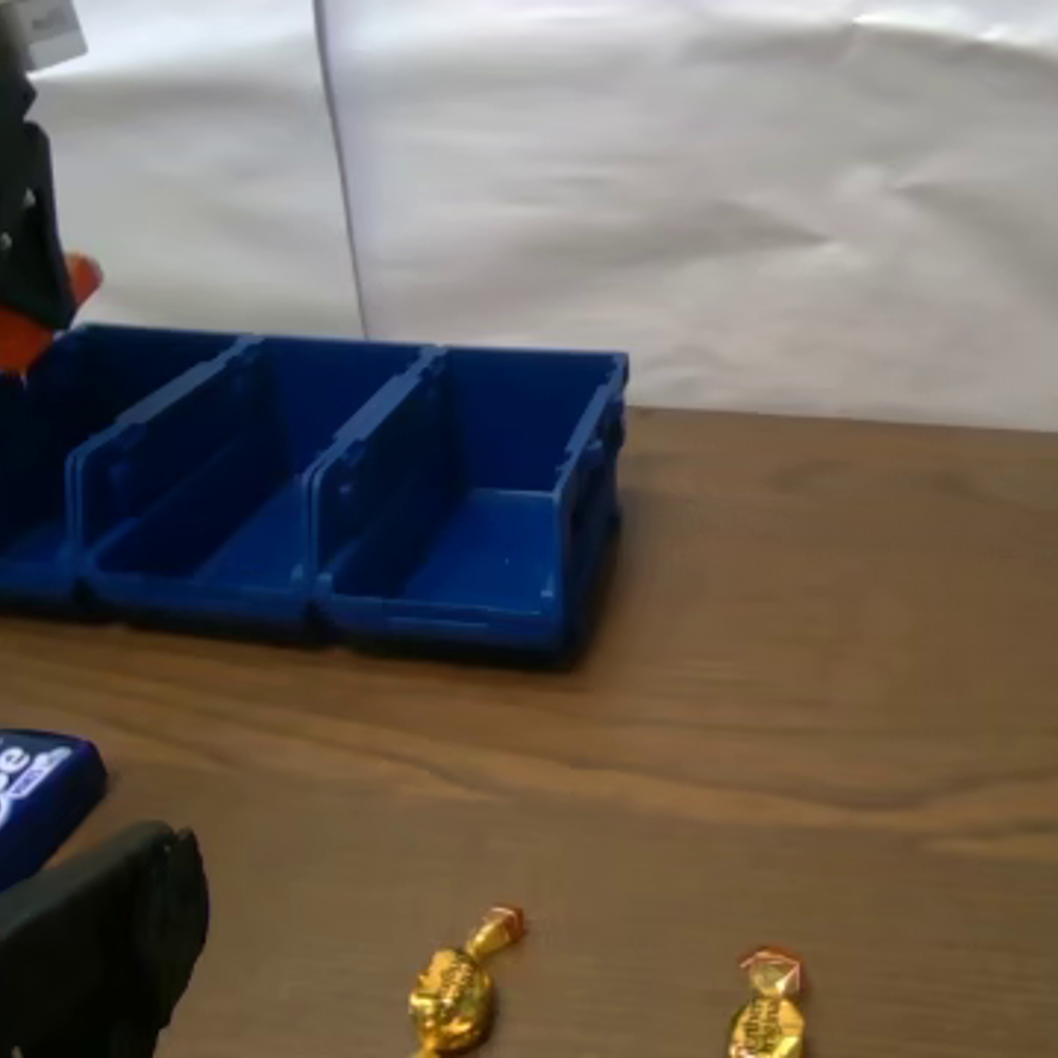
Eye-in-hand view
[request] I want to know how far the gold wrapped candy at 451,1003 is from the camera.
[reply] approx. 10.1 inches
